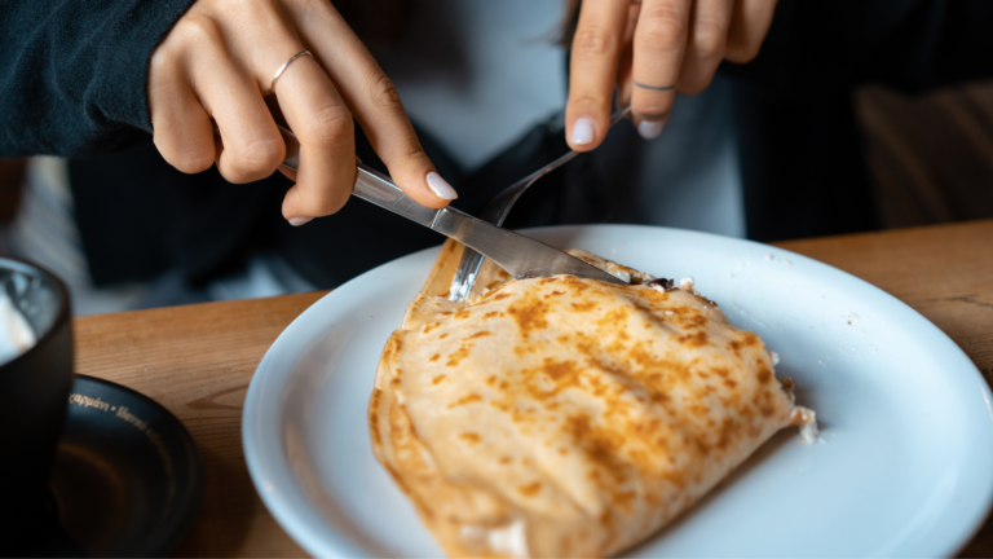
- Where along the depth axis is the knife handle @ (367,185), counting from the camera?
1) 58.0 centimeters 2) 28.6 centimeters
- 2
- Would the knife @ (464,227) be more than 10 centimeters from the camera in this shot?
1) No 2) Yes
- 2
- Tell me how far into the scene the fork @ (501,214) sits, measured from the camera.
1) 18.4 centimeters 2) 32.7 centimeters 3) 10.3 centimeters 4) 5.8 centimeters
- 2
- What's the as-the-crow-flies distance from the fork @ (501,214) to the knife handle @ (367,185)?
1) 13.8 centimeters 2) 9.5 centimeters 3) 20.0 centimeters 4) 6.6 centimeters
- 4
